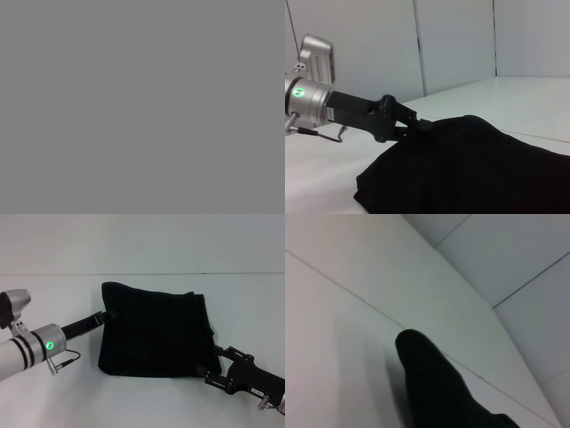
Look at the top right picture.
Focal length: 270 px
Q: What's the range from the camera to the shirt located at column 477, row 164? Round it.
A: 0.38m
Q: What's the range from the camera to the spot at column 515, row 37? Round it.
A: 1.09m
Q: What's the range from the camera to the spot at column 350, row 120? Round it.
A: 0.36m
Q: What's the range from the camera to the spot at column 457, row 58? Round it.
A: 1.07m
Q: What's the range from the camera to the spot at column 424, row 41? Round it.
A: 0.98m
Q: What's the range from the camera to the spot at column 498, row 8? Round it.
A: 1.11m
